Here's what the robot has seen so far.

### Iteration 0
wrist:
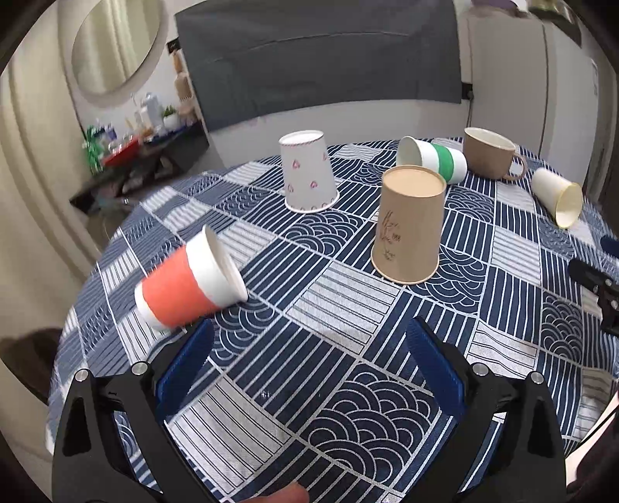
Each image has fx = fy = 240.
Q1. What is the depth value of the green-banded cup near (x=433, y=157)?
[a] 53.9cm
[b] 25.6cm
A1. b

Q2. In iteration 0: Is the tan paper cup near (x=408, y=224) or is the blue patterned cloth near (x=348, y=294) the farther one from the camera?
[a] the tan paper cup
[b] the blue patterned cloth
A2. b

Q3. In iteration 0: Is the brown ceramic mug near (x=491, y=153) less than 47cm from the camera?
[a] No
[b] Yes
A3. b


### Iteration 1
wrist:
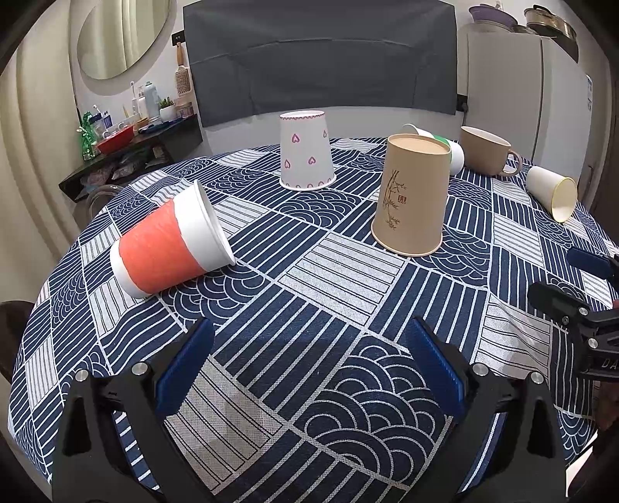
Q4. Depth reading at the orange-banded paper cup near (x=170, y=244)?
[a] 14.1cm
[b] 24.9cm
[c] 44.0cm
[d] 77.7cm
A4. a

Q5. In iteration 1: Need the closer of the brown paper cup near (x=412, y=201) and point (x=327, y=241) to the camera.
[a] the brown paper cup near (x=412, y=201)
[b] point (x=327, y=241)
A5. a

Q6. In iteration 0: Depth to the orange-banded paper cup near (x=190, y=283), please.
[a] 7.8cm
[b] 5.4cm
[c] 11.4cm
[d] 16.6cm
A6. d

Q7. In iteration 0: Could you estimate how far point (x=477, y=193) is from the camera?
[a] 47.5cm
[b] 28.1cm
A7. b

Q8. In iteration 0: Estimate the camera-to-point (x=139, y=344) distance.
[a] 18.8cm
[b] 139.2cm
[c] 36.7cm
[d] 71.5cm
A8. a

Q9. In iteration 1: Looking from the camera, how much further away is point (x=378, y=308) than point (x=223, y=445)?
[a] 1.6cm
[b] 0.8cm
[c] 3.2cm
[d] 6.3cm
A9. d

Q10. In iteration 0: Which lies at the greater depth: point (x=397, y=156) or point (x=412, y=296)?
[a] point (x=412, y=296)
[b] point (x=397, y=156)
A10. b

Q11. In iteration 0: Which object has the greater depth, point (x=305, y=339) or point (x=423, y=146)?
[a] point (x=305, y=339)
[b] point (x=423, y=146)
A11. b

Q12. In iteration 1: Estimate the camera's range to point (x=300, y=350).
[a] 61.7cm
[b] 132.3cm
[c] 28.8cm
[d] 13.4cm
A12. d

